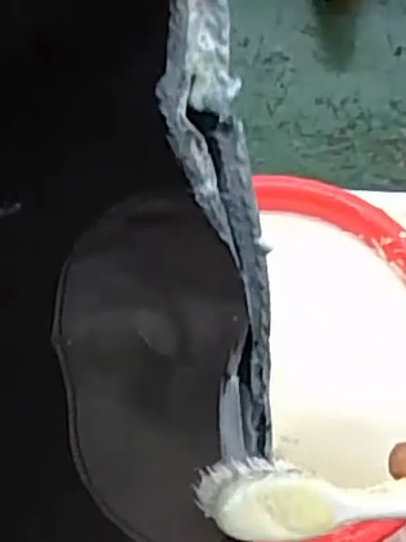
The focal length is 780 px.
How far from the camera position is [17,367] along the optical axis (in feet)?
0.706

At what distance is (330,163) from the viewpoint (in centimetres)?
54.0

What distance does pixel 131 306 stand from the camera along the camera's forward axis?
196 millimetres

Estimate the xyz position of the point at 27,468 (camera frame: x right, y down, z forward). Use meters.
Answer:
(-0.044, 0.050, 0.197)

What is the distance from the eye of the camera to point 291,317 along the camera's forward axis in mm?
424

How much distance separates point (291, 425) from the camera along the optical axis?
0.412m

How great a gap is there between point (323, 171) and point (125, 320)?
364mm

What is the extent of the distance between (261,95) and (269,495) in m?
0.423

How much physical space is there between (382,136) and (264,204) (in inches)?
6.69

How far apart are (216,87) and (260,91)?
44.7 centimetres

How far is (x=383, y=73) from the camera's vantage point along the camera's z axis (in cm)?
56.5

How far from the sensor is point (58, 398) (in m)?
0.211

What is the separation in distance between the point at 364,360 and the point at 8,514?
0.865ft

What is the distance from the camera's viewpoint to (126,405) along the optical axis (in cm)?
20.4

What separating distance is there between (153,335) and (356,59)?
0.430m

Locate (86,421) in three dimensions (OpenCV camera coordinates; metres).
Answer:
(-0.031, 0.040, 0.206)

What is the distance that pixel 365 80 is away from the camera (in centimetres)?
56.3

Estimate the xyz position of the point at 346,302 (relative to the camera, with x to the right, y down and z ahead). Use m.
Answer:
(0.077, 0.017, 0.419)
